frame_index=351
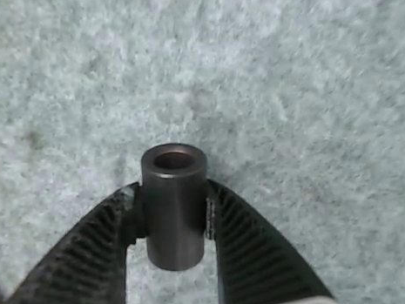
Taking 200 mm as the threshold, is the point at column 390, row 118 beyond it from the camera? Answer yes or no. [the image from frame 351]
no

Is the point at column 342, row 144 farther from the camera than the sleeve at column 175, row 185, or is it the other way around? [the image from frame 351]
the point at column 342, row 144

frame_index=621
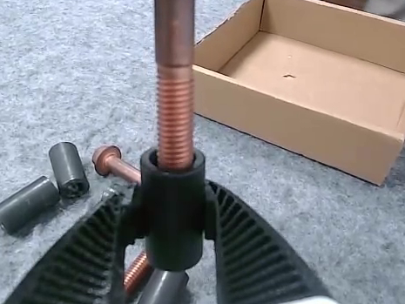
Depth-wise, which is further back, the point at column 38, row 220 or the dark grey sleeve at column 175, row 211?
the point at column 38, row 220

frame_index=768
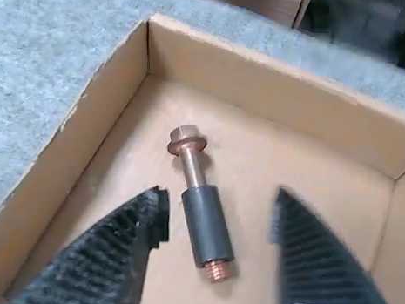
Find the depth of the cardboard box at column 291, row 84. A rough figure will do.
approximately 186 mm

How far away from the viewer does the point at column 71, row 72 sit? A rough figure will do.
approximately 220 mm

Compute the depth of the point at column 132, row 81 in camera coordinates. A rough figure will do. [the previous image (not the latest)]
approximately 324 mm

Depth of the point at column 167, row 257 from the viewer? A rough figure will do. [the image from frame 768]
approximately 182 mm

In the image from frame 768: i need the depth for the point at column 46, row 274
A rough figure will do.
approximately 91 mm

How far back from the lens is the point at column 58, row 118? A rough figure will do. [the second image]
approximately 291 mm

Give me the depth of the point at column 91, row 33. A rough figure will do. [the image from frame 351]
approximately 122 mm

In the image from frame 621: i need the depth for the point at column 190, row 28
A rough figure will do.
approximately 103 mm

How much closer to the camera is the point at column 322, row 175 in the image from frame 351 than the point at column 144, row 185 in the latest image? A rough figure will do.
55 mm

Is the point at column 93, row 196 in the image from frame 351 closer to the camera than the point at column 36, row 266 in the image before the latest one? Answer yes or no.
no

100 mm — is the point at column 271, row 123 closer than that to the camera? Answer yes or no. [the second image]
no

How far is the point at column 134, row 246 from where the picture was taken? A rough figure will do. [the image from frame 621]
approximately 219 mm

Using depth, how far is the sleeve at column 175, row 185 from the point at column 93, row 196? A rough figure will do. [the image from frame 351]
approximately 37 mm

